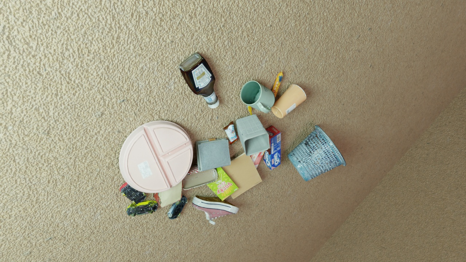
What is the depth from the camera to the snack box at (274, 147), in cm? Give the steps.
Edge pixels: (273, 126), (271, 169)
True span parallel to the image plane ≈ 18.3 cm
Span in pixels = √((273 − 271)² + (169 − 126)²) = 43 px
Focal length ≈ 330 px
Distance = focal length × true span / span in pixels = 330 × 18.3 / 43 = 140.4 cm
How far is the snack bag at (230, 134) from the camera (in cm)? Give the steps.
Edge pixels: (227, 124), (235, 142)
True span parallel to the image plane ≈ 6.7 cm
Span in pixels = √((235 − 227)² + (142 − 124)²) = 20 px
Distance = focal length × true span / span in pixels = 330 × 6.7 / 20 = 110.5 cm
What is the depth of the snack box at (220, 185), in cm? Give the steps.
Edge pixels: (216, 168), (235, 191)
True span parallel to the image plane ≈ 11.7 cm
Span in pixels = √((235 − 216)² + (191 − 168)²) = 30 px
Distance = focal length × true span / span in pixels = 330 × 11.7 / 30 = 128.7 cm
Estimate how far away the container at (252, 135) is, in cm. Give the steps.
Edge pixels: (246, 116), (258, 153)
True span parallel to the image plane ≈ 13.7 cm
Span in pixels = √((258 − 246)² + (153 − 116)²) = 39 px
Distance = focal length × true span / span in pixels = 330 × 13.7 / 39 = 115.9 cm
